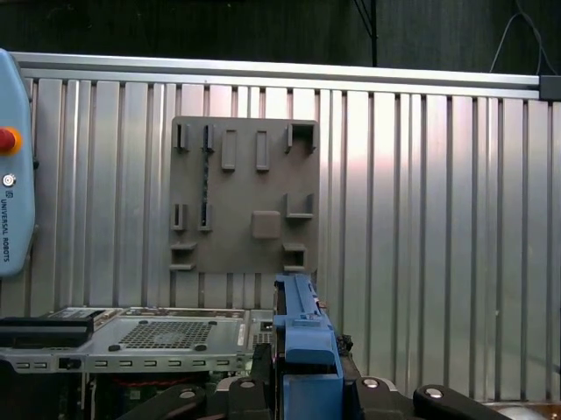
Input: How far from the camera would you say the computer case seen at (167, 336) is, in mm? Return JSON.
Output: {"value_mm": 364}
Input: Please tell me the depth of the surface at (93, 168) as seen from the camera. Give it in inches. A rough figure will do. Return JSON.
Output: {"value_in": 19}
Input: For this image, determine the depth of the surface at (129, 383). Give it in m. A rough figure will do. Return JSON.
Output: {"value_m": 0.32}
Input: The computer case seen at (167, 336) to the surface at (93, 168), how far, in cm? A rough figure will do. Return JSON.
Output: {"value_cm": 27}
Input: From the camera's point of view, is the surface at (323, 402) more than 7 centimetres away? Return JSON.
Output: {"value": true}
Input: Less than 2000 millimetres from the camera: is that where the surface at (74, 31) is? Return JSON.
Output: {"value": true}
